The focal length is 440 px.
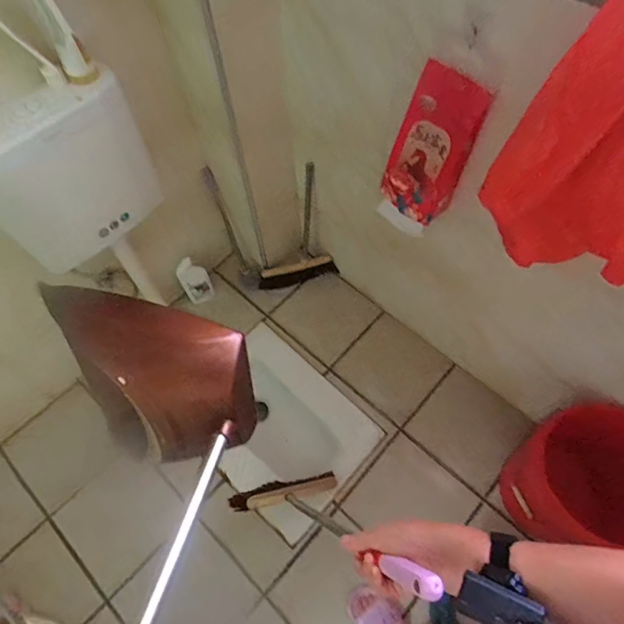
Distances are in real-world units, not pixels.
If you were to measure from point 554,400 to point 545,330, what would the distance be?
291 millimetres

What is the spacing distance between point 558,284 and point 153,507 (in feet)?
4.135

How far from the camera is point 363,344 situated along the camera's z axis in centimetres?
156.1

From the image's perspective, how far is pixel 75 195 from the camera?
0.971 metres

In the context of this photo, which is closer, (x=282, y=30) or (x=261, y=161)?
(x=282, y=30)

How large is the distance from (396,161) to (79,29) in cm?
74.8

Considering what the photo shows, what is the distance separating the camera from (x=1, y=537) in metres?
1.267

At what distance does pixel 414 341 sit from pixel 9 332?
4.054ft

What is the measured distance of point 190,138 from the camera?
126.2 cm

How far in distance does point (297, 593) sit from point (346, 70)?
52.42 inches

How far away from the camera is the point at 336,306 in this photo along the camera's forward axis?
1.616 metres

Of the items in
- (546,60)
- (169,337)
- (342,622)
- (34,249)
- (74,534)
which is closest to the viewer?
(169,337)

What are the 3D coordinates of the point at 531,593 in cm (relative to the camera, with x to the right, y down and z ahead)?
(20.4, 26.2, 41.1)

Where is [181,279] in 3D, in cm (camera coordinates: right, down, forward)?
(-44.7, -11.0, 151.2)

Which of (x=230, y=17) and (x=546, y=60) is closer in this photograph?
(x=546, y=60)

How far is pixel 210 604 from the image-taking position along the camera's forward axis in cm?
118.8

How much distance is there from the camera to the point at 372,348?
60.96 inches

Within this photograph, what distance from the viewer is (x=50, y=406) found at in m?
1.382

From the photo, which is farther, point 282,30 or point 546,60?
point 282,30

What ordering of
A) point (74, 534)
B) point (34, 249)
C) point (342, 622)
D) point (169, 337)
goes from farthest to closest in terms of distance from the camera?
point (74, 534) > point (342, 622) > point (34, 249) > point (169, 337)

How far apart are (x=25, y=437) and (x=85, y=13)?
116.0cm

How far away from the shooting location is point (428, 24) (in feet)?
2.524

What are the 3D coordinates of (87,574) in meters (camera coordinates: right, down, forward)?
(-0.635, 0.741, 1.244)
